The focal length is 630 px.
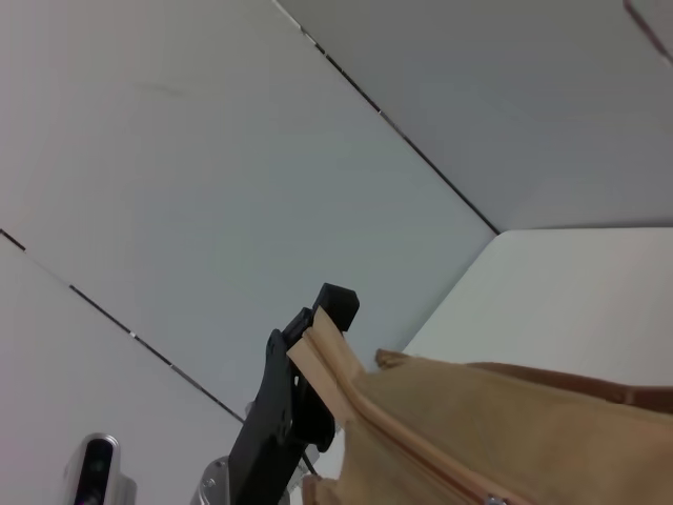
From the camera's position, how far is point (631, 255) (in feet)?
1.959

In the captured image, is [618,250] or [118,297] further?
[118,297]

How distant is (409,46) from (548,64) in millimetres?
168

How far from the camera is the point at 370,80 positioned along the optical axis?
2.519 feet

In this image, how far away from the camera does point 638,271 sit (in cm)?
57.2

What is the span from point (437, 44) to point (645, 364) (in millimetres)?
346

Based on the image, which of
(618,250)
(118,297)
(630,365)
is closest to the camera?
(630,365)

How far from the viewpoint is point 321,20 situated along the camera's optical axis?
74.3 cm

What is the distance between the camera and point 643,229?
611mm

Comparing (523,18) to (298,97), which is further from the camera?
(298,97)

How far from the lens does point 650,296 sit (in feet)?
1.766

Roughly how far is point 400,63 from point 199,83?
0.243m

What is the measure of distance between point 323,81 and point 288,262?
232 millimetres

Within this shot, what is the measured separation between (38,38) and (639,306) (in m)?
0.672

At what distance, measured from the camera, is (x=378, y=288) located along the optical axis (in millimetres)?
830

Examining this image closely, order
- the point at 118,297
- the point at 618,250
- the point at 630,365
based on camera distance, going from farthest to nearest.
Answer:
the point at 118,297, the point at 618,250, the point at 630,365

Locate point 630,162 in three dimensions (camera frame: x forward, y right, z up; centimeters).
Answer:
(56.2, 25.1, 8.0)

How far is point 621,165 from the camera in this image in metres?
0.572

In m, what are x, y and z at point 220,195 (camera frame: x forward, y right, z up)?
(0.773, -0.150, 0.071)

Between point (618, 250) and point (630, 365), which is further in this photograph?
point (618, 250)

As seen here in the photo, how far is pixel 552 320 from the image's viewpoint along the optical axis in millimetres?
619

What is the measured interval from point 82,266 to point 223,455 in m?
0.282

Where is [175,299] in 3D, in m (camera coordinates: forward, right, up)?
(0.763, -0.201, -0.054)
